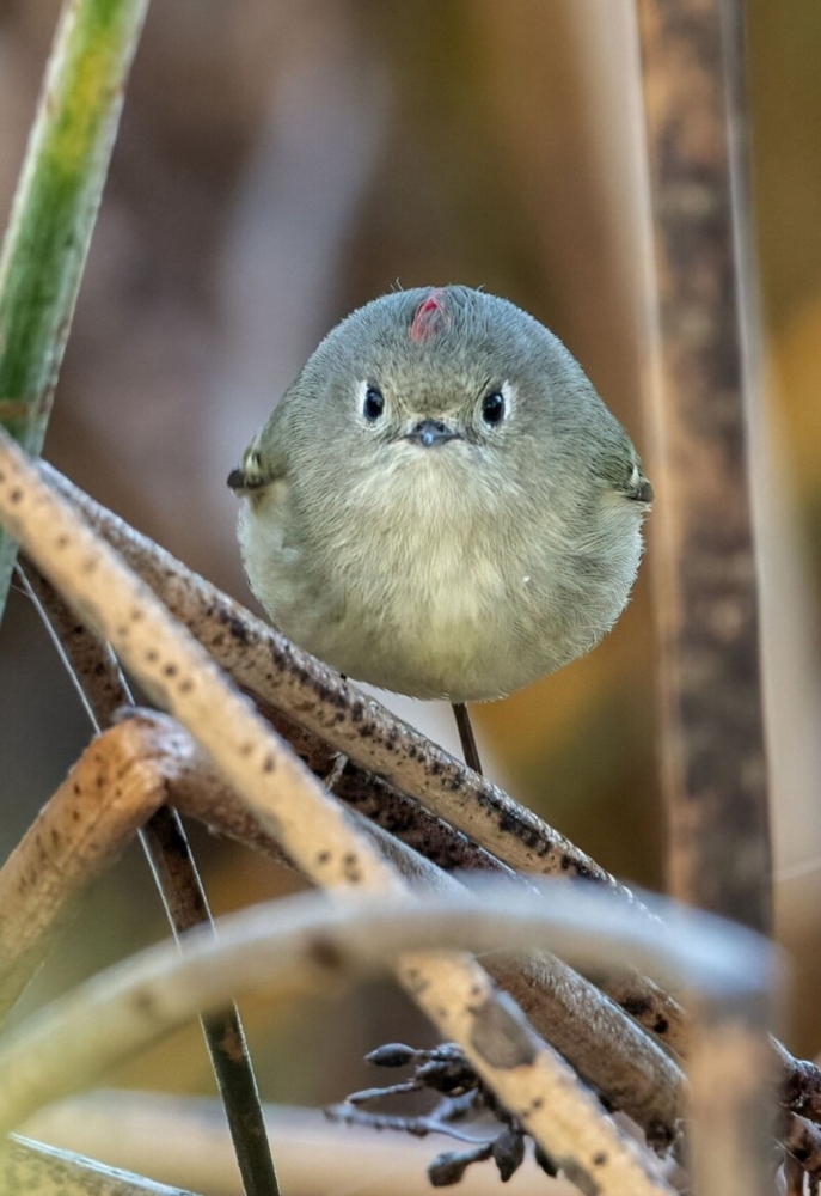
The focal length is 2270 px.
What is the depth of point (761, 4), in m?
0.41
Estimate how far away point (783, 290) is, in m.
0.42
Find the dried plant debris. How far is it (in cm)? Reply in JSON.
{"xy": [446, 1112], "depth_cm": 27.6}
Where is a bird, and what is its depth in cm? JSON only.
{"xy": [443, 501], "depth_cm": 30.0}
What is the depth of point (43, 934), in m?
0.22
